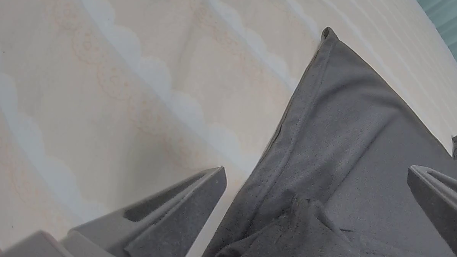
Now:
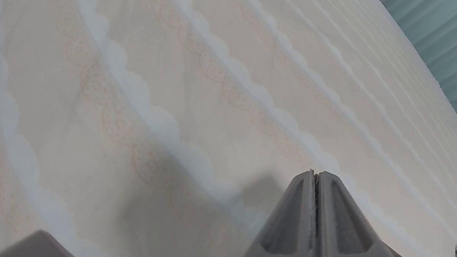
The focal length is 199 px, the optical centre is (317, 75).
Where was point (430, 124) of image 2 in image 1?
[424, 46]
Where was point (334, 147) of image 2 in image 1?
[358, 25]
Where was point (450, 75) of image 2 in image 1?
[446, 21]
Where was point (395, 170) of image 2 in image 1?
[398, 55]
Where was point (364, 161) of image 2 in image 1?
[377, 40]
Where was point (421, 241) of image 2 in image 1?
[422, 109]
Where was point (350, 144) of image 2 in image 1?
[367, 28]
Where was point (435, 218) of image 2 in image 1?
[431, 103]
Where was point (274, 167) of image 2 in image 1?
[329, 21]
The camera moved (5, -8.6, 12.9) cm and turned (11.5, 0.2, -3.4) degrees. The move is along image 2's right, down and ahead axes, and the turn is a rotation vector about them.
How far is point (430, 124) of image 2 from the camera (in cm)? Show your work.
Same point in image 1: (424, 46)
Lens distortion: too large to triangulate
Estimated depth ~ 49.0 cm
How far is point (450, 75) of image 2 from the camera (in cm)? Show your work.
Same point in image 1: (446, 21)
Lens distortion: too large to triangulate
Estimated depth ~ 135.7 cm
